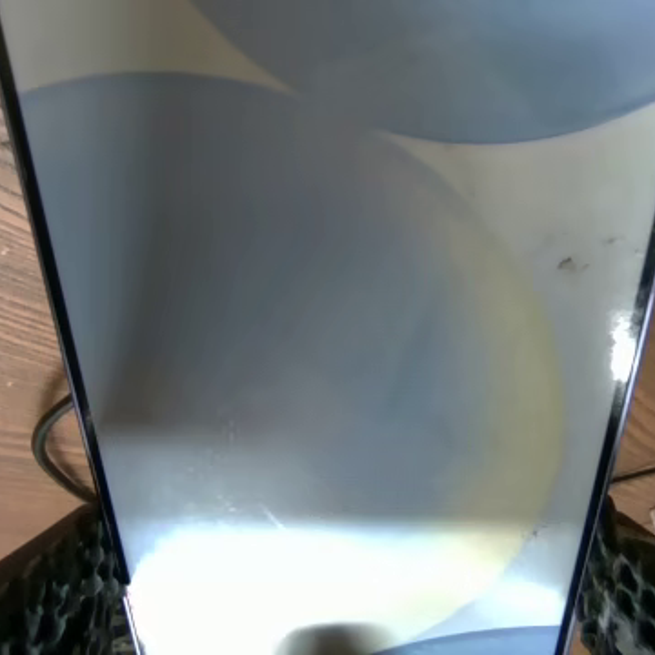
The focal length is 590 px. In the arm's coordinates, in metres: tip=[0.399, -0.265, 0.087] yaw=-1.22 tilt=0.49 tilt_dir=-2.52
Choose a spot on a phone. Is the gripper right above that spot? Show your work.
Phone: at (352, 184)
Where the gripper would land: (354, 537)
Error right in the picture ≈ 0.003 m
Error up in the picture ≈ 0.053 m
Picture right, in the arm's axes = (cos(yaw), sin(yaw)) = (cos(-1.22), sin(-1.22)) = (0.344, -0.939)
Picture up, in the arm's axes = (-sin(yaw), cos(yaw)) = (0.939, 0.344)
Move = error right · picture right + error up · picture up = 0.003 · (0.344, -0.939) + 0.053 · (0.939, 0.344) = (0.051, 0.015) m
Target = tip + move = (0.399, -0.265) + (0.051, 0.015) = (0.450, -0.250) m
Length of the move = √(0.051² + 0.015²) = 0.053 m
Lined up (within 0.02 m)? 0.053 ≥ 0.02, so no
